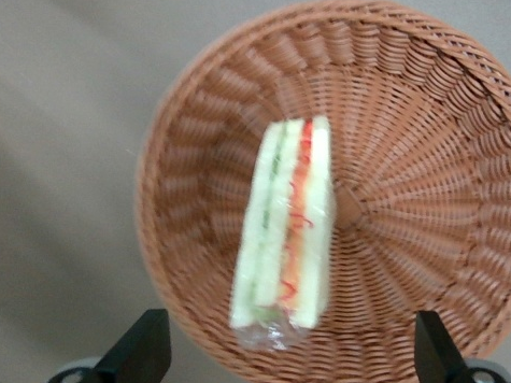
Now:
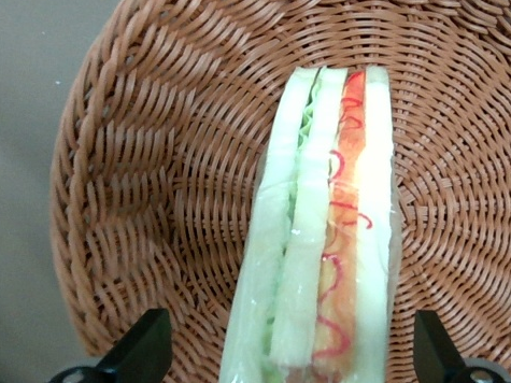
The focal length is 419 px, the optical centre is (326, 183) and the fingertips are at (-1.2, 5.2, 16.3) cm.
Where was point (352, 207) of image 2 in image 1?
[301, 216]
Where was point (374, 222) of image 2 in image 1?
[314, 223]
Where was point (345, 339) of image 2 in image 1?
[294, 291]
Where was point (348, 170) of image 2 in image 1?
[298, 193]
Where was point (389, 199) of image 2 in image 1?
[324, 208]
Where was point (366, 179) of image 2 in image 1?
[309, 197]
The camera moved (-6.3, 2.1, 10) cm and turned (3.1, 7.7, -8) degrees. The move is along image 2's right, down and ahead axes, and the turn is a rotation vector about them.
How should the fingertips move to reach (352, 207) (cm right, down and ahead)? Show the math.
Match in image 1: (301, 216)
Lens distortion: small
With the camera's turn undone = (301, 216) rotated by (-3.1, -7.7, 8) degrees = (237, 232)
Parallax in x = 237 − 352 = -115 px
Pixels from centre = 237 − 326 = -89 px
Depth = (focal length × move right − pixels from centre × move ahead) / parallax = (419 × (-6.3) − (-89) × 10) / (-115) = (-2639.7 − (-890)) / (-115) = -1749.7 / (-115) = 15.2 cm
Right of the camera = (x − centre x) × depth / focal length = (352 − 326) × 15.2 / 419 = 0.9 cm
Down from the camera = (y − centre y) × depth / focal length = (207 − 183) × 15.2 / 419 = 0.9 cm
From the fingertips = (right, down, depth) − fingertips = (0.9, 0.9, 15.2) − (-1.2, 5.2, 16.3) = (2.1, -4.3, -1.1) cm
If I closed now, would that point be between the fingertips? no
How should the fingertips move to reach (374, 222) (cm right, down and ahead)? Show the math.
Match in image 1: (314, 223)
Lens distortion: small
With the camera's turn undone = (314, 223) rotated by (-3.1, -7.7, 8) degrees = (250, 241)
Parallax in x = 250 − 374 = -124 px
Pixels from centre = 250 − 326 = -76 px
Depth = (focal length × move right − pixels from centre × move ahead) / parallax = (419 × (-6.3) − (-76) × 10) / (-124) = (-2639.7 − (-760)) / (-124) = -1879.7 / (-124) = 15.2 cm
Right of the camera = (x − centre x) × depth / focal length = (374 − 326) × 15.2 / 419 = 1.7 cm
Down from the camera = (y − centre y) × depth / focal length = (222 − 183) × 15.2 / 419 = 1.4 cm
From the fingertips = (right, down, depth) − fingertips = (1.7, 1.4, 15.2) − (-1.2, 5.2, 16.3) = (2.9, -3.8, -1.1) cm
If I closed now, would that point be between the fingertips? no
